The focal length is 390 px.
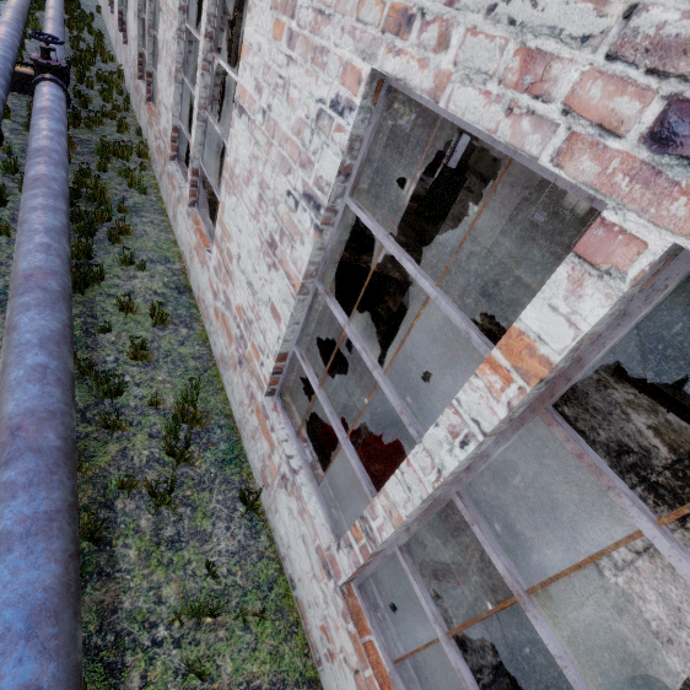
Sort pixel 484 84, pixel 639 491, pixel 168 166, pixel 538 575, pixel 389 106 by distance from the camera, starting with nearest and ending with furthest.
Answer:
pixel 484 84, pixel 389 106, pixel 538 575, pixel 639 491, pixel 168 166

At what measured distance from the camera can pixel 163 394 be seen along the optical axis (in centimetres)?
519

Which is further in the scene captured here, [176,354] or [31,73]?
[31,73]

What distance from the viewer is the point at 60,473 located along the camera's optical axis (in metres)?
2.96

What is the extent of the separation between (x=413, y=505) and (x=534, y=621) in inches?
29.8

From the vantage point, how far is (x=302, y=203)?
10.6ft

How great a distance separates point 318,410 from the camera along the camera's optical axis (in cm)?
579

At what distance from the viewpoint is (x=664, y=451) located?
8.14 m

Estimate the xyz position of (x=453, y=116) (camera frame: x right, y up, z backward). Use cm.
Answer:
(56, 119, -205)

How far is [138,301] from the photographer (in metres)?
6.27

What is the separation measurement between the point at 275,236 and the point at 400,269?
6810mm

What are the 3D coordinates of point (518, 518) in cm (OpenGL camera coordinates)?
(242, -243, -562)

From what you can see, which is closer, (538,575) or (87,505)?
(87,505)

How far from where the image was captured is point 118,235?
705 cm

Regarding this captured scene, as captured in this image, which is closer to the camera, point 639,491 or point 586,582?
point 586,582

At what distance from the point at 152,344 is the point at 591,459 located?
5.66 metres

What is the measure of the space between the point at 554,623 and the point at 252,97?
673 centimetres

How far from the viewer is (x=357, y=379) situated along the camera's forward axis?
6.56 m

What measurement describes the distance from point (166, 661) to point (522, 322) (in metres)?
3.96

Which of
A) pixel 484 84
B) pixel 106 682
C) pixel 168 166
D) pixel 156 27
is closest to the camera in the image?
pixel 484 84

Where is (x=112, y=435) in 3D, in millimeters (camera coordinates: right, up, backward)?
(-2737, -1059, -4521)

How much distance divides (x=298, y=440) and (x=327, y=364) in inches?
51.1

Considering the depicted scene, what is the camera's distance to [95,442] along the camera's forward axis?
14.5ft
